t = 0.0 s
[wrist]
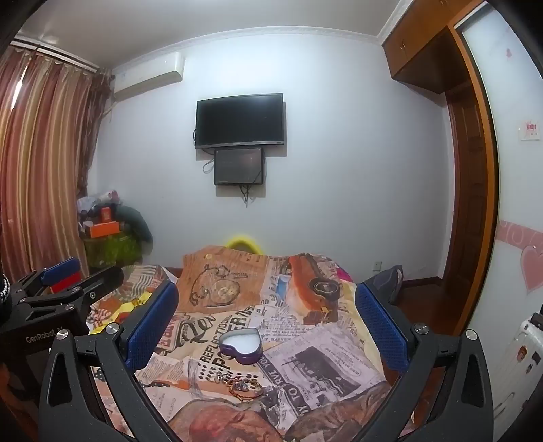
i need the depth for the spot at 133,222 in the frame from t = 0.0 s 1.60m
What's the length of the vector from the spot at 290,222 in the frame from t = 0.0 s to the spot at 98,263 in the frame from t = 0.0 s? 1.76m
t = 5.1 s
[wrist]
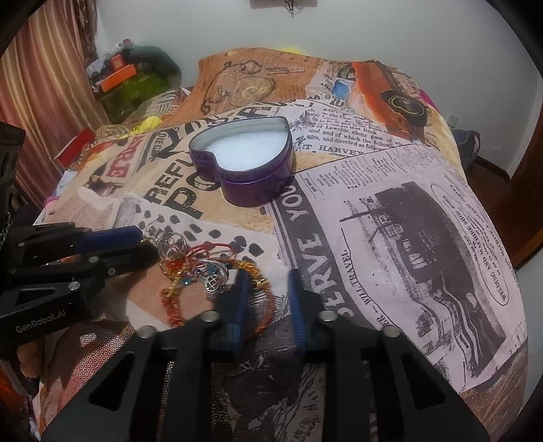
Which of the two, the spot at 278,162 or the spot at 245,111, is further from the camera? The spot at 245,111
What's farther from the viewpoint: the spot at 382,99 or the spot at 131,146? The spot at 382,99
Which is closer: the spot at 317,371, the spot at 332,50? The spot at 317,371
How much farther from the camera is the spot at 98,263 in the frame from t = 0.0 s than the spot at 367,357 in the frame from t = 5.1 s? 1.36m
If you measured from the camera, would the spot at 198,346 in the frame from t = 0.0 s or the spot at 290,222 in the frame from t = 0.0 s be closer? The spot at 198,346 in the frame from t = 0.0 s
